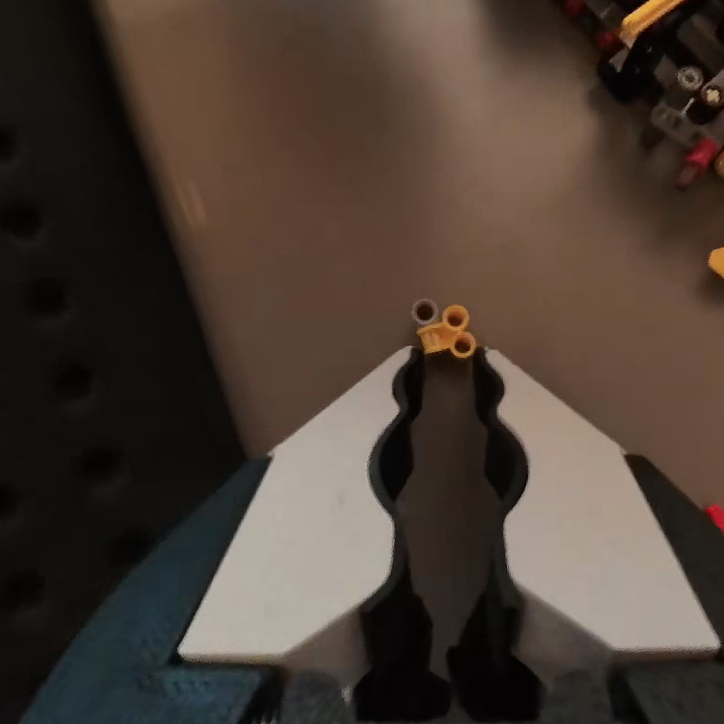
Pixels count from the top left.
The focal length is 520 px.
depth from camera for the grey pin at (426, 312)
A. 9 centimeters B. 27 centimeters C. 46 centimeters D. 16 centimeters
D.
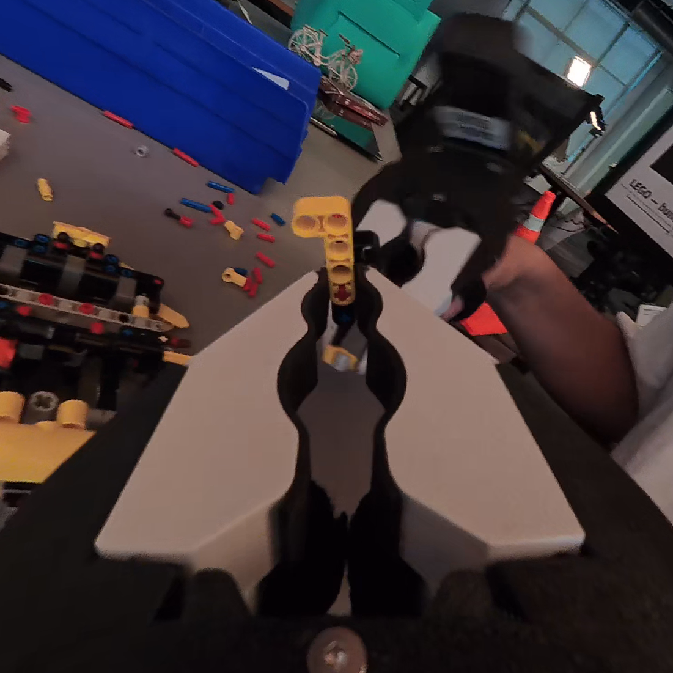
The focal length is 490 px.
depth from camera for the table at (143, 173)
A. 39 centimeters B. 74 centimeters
A.
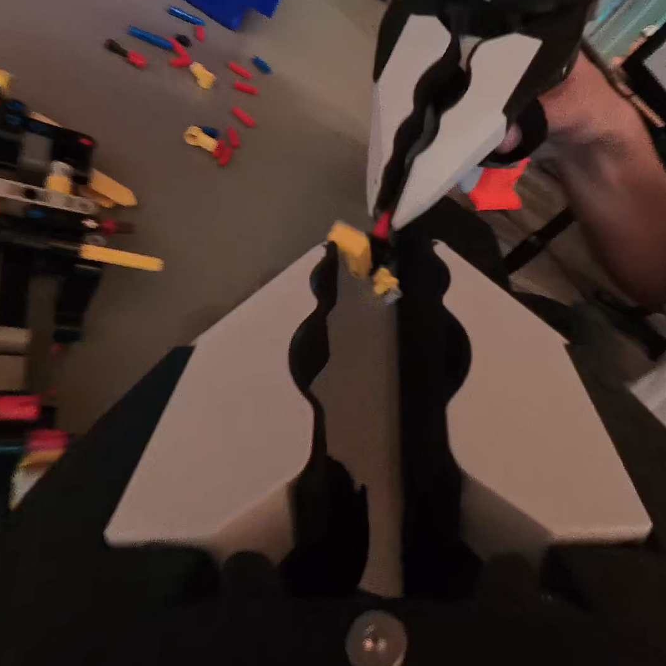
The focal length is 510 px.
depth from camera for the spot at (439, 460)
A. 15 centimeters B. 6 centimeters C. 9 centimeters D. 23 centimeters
D.
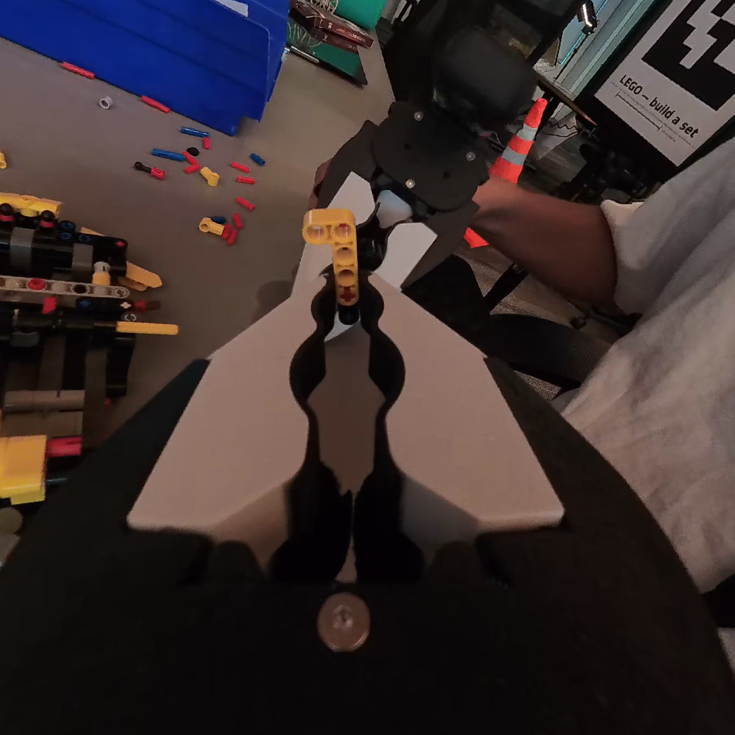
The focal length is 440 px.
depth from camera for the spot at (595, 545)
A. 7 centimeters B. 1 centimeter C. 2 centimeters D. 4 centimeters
A.
